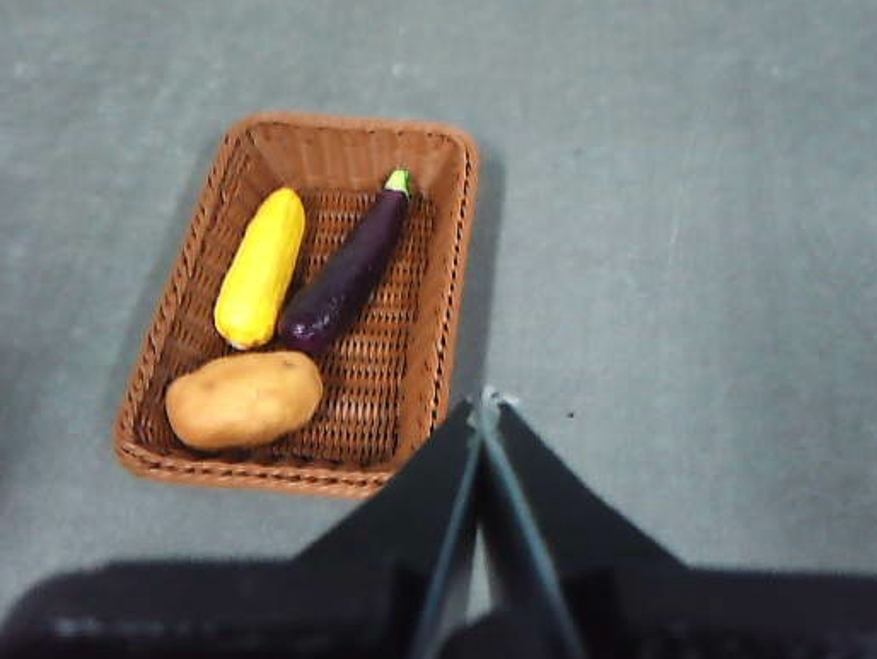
- Give me the direct distance from the glossy purple eggplant seen at x=345, y=267 to the wicker basket seen at x=379, y=369.
- 7.5 centimeters
- the round brown potato seen at x=244, y=398 how wide
- 5.8 centimeters
- Does the wicker basket seen at x=379, y=369 fit in 40 centimeters of space side to side? Answer yes or no.
- yes
- How far off is the wicker basket seen at x=379, y=369 from whoever took this picture?
- 53.2 centimeters
- gripper aperture needed for the bumpy yellow corn cob seen at x=261, y=267?
- 4.2 centimeters
- How far is the dark grey table seen at x=717, y=202 located from the round brown potato seen at x=244, y=398?
- 40.0 centimeters
- Next: the glossy purple eggplant seen at x=345, y=267 or the dark grey table seen at x=717, y=202, which is closer to the camera?
- the glossy purple eggplant
